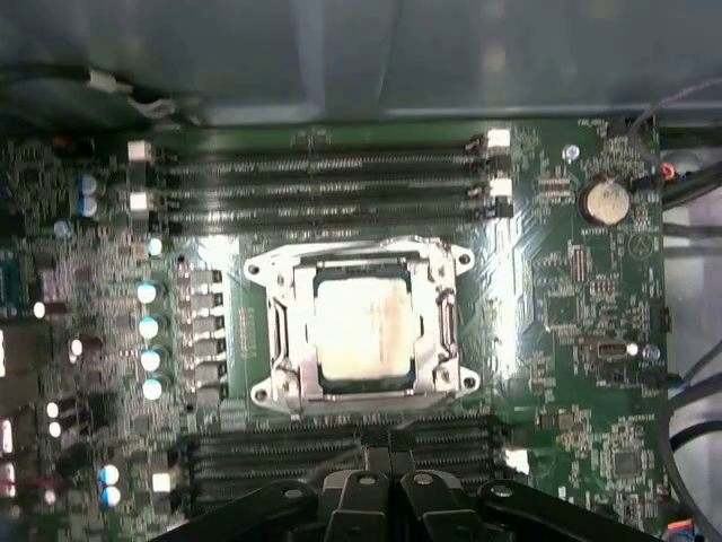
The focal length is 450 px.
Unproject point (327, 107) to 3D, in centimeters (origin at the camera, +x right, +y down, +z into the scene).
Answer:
(-1.4, -7.0, 18.6)

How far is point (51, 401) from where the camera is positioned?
196mm

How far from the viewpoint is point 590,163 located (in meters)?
0.207

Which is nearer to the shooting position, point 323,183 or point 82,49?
point 82,49

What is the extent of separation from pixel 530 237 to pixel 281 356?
126mm

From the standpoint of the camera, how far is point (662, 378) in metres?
0.200

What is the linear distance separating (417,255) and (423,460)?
92mm

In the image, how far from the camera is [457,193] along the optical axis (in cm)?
20.1

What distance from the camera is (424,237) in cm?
20.2

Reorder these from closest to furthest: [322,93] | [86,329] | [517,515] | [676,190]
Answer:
[517,515]
[322,93]
[86,329]
[676,190]

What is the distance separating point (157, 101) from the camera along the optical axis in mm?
174

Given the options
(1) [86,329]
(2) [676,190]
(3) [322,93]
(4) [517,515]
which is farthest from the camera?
(2) [676,190]

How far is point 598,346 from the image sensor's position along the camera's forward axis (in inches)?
7.69

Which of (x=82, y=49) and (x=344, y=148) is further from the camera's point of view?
(x=344, y=148)

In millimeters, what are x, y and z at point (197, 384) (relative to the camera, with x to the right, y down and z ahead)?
(-72, 47, 196)

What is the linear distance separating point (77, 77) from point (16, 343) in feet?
0.346

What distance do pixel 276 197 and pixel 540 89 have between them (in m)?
0.118

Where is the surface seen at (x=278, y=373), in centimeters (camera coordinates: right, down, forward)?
(-3.6, 4.3, 19.7)

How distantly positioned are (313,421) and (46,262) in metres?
0.138

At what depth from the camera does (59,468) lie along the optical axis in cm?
18.0

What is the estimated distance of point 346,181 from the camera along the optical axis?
7.88 inches

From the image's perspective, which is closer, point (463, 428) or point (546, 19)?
point (546, 19)

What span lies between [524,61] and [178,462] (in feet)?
0.670
